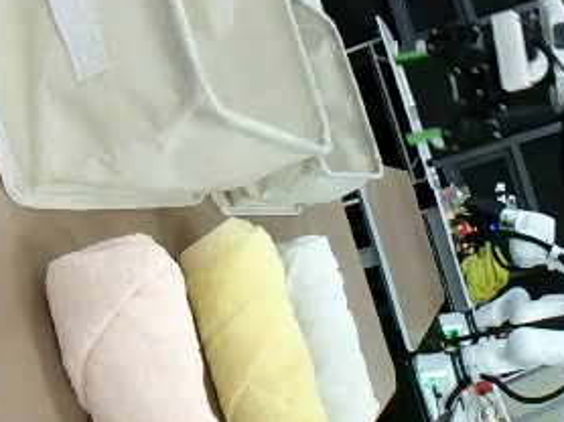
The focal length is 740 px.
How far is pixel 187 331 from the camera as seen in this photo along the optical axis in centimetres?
41.4

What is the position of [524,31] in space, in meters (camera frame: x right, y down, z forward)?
(0.240, -0.184, 0.701)

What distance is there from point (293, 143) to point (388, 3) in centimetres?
386.4

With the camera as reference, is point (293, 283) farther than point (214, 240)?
Yes

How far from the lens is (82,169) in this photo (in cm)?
41.5

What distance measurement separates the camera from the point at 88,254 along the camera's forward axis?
397mm

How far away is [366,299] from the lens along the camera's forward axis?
119.6cm

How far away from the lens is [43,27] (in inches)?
15.87

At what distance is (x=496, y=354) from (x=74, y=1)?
1.908 metres

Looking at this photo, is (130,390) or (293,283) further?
(293,283)

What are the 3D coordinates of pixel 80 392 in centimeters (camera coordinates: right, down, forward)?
(-11.6, 10.1, 39.9)

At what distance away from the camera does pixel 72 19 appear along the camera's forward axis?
0.396m

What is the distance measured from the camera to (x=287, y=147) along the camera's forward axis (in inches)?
20.59

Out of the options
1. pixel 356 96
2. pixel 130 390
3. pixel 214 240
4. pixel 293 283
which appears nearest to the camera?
pixel 130 390

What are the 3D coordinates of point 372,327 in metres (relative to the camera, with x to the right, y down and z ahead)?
(0.145, 0.188, 1.173)

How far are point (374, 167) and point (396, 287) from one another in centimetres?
116.3

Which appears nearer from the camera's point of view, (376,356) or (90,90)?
(90,90)

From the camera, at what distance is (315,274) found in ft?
2.360

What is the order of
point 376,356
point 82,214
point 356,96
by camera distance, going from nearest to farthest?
point 82,214 → point 356,96 → point 376,356

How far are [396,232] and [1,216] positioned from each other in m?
2.012

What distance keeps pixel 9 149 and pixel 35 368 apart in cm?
12.7

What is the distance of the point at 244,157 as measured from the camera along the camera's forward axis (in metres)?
0.504

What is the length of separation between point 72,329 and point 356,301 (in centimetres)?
76.3
